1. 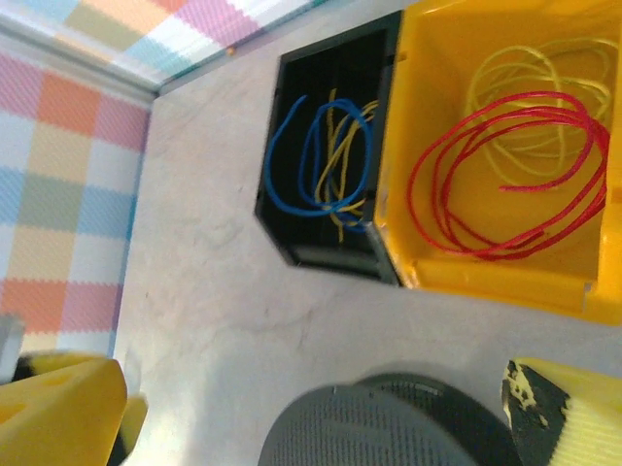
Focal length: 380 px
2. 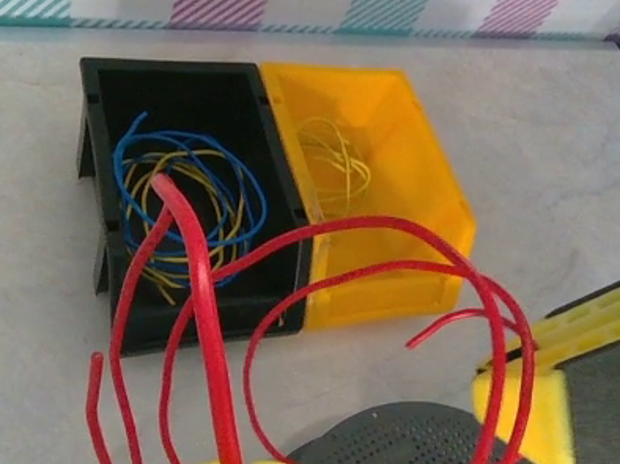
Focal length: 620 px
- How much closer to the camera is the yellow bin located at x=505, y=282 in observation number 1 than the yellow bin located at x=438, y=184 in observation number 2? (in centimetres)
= 23.4
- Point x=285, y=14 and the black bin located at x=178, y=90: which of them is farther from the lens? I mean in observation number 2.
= point x=285, y=14
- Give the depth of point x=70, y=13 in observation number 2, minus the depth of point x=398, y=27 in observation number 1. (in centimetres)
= 25.9
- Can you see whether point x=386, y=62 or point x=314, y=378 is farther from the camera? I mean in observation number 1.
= point x=314, y=378
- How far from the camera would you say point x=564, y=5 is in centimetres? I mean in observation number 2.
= 73.7
